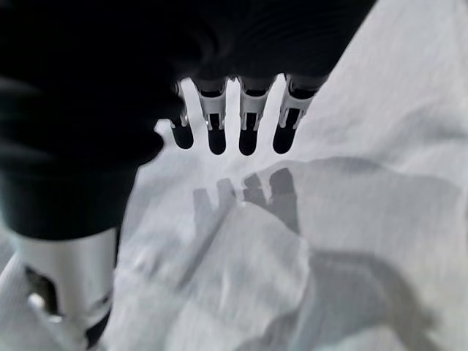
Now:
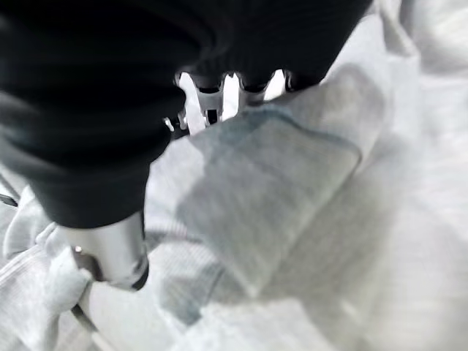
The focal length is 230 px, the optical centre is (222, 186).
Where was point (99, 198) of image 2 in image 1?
on the gripper
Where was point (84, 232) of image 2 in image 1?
on the gripper
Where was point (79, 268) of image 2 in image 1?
on the gripper
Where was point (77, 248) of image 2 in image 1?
on the gripper
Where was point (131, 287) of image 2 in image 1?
on the gripper
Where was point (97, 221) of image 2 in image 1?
on the gripper
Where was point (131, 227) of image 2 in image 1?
on the gripper
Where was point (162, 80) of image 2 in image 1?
on the gripper
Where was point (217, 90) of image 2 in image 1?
on the gripper
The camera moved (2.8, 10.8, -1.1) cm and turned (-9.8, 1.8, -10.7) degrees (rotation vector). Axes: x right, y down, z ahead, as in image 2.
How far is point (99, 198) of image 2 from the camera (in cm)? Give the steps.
Same point in image 1: it moves with the camera, so can't triangulate
Depth by eye ≈ 5.8 cm
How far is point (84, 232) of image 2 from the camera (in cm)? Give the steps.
Same point in image 1: it moves with the camera, so can't triangulate
Depth by eye ≈ 6.4 cm
